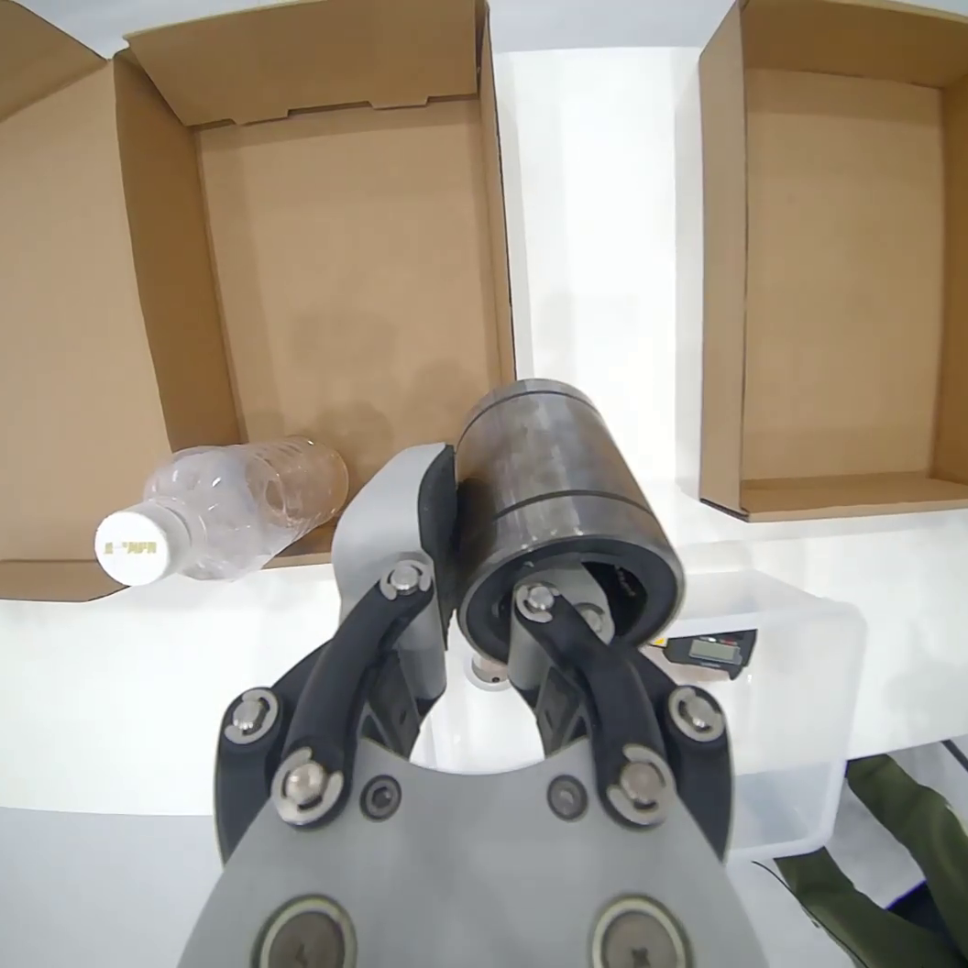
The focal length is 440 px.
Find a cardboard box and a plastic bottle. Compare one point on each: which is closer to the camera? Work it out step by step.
Cardboard box: pixel (159, 270), depth ≈ 26.2 cm
Plastic bottle: pixel (216, 512), depth ≈ 19.4 cm
Depths: 19.4 < 26.2
Closer to the camera: plastic bottle
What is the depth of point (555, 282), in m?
0.316
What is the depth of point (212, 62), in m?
0.239
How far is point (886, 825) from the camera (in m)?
0.962
